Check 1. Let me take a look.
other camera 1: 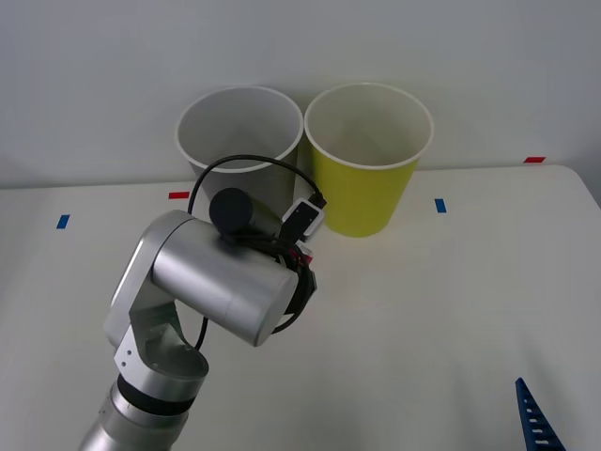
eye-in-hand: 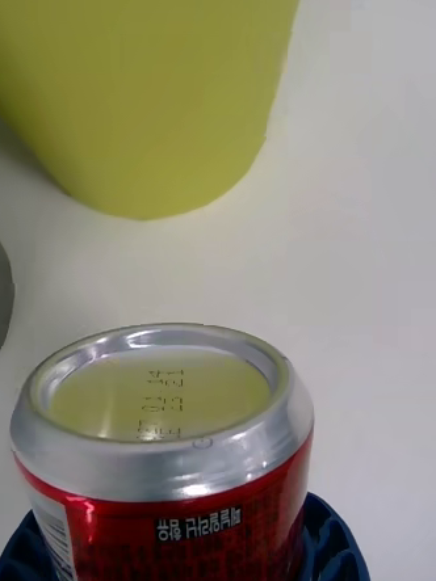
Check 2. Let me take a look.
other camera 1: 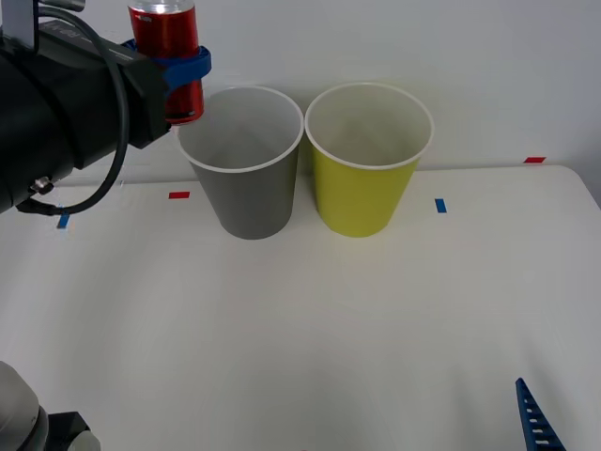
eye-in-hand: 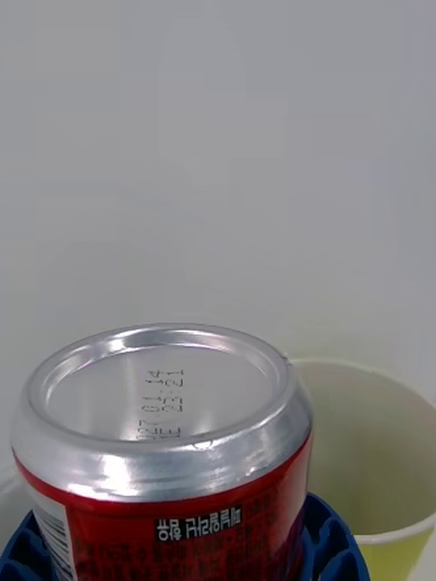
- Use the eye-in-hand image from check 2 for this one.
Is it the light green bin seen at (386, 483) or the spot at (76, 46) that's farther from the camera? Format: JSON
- {"result": "light green bin seen at (386, 483)"}
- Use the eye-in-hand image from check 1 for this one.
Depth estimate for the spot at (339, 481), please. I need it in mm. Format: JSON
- {"result_mm": 259}
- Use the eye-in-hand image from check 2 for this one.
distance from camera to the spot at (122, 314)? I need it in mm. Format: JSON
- {"result_mm": 399}
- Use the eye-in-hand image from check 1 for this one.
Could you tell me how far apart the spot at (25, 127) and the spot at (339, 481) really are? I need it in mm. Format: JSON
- {"result_mm": 231}
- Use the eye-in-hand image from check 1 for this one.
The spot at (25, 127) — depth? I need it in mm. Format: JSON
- {"result_mm": 241}
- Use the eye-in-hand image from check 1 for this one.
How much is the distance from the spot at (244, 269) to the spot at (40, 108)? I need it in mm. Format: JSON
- {"result_mm": 143}
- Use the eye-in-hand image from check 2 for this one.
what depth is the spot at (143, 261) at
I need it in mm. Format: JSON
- {"result_mm": 395}
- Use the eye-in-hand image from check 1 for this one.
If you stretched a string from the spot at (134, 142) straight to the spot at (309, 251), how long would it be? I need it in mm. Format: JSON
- {"result_mm": 124}
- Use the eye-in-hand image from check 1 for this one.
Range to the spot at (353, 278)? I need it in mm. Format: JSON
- {"result_mm": 299}
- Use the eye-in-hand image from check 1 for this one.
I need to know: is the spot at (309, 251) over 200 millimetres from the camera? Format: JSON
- {"result": true}
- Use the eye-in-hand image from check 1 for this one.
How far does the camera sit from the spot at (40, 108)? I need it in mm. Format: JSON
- {"result_mm": 212}
